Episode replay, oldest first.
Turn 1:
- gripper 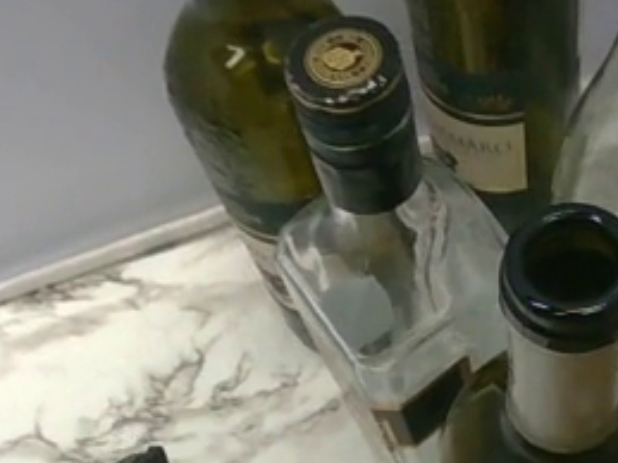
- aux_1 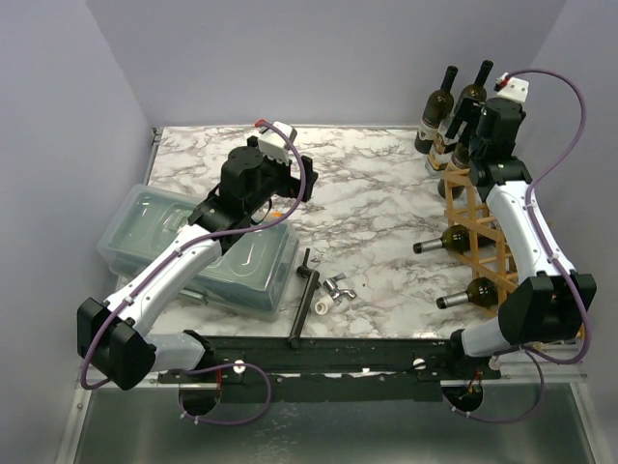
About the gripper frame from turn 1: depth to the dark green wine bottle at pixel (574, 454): 22.4cm
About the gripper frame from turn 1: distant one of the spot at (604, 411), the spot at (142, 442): The spot at (142, 442)
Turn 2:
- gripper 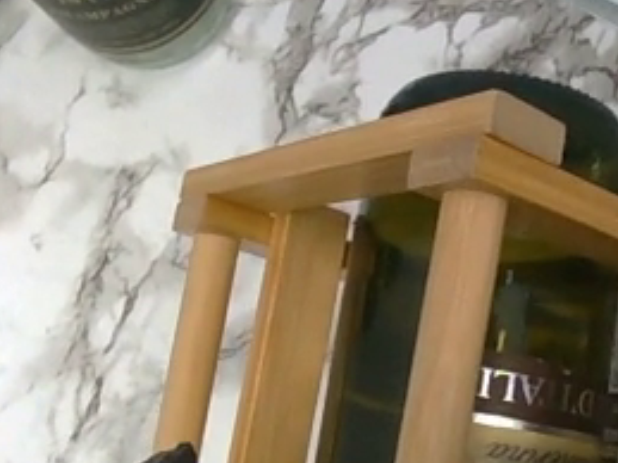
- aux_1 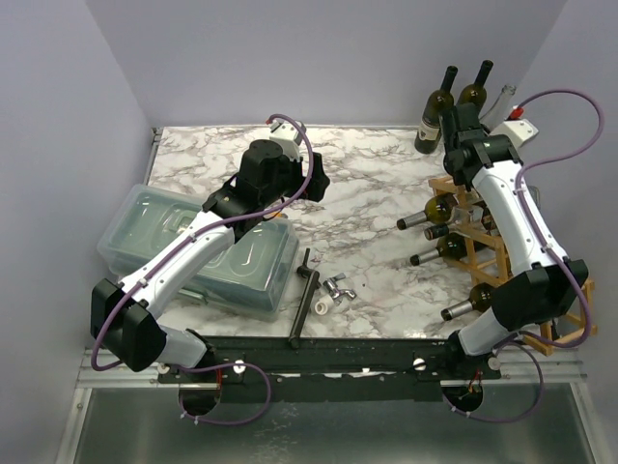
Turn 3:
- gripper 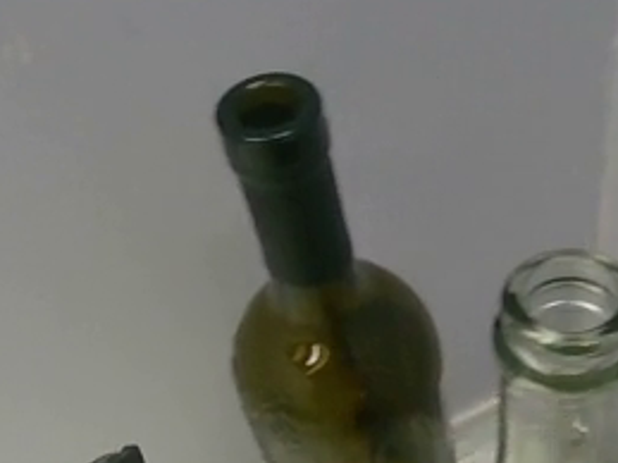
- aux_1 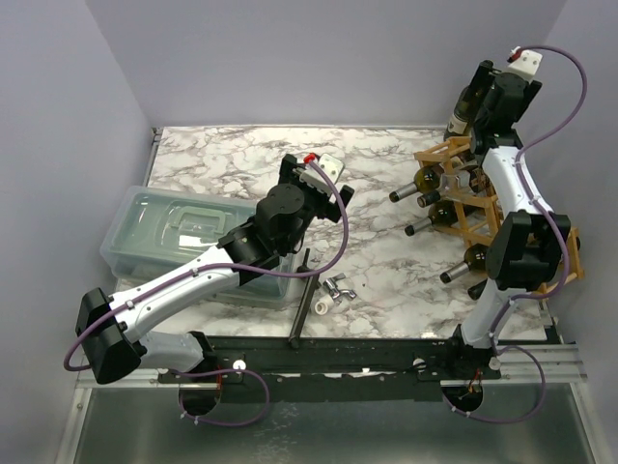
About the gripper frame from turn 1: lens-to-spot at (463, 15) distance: 37.8cm
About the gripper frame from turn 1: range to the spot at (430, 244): 27.9cm
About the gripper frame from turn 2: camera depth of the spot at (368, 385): 23.5cm
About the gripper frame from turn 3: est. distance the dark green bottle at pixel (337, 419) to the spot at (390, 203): 12.5cm
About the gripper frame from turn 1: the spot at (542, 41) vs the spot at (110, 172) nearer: The spot at (542, 41)
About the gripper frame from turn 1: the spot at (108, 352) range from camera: 53.5cm
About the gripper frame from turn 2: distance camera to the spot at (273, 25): 45.9cm
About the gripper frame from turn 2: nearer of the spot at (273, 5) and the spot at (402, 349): The spot at (402, 349)
